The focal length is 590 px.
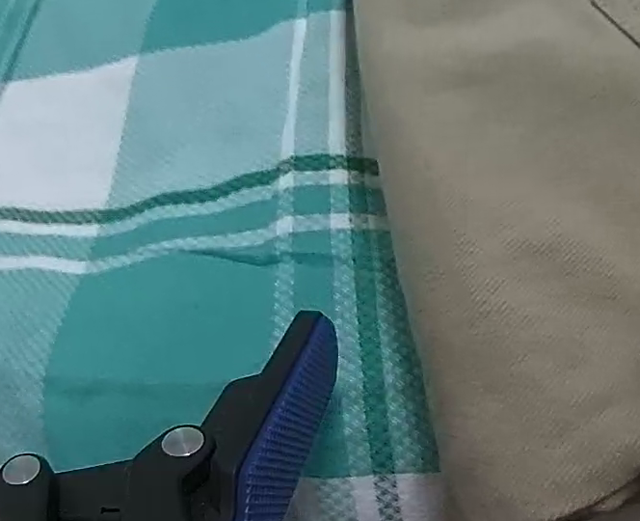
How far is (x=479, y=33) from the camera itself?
0.14 meters

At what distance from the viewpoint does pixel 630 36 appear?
0.13 meters

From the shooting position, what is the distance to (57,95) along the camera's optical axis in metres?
0.23

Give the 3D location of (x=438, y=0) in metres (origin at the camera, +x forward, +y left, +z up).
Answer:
(0.154, -0.031, 0.073)

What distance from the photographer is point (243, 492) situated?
0.08m

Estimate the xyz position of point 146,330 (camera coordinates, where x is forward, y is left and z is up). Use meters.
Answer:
(0.168, 0.051, -0.021)

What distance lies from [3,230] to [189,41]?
10.6 cm

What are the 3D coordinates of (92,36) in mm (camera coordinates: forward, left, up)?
(249, 111, 95)

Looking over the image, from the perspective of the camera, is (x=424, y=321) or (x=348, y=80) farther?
(x=348, y=80)

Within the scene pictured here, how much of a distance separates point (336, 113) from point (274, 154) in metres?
0.03

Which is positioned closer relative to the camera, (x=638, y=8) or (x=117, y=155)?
(x=638, y=8)

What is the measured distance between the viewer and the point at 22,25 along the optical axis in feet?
0.88

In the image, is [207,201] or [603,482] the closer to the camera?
[603,482]

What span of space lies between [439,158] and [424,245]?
21mm

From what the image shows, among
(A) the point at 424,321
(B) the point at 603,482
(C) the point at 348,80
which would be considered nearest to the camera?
(B) the point at 603,482

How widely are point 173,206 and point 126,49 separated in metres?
0.09

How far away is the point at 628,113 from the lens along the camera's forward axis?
12.2 cm

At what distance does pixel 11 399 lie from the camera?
0.539 ft

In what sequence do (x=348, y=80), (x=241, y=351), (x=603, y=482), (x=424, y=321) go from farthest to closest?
(x=348, y=80), (x=241, y=351), (x=424, y=321), (x=603, y=482)

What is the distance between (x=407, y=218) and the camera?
131mm

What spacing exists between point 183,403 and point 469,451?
0.08m

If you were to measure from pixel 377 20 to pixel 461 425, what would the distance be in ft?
0.37

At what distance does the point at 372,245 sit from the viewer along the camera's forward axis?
0.548 feet
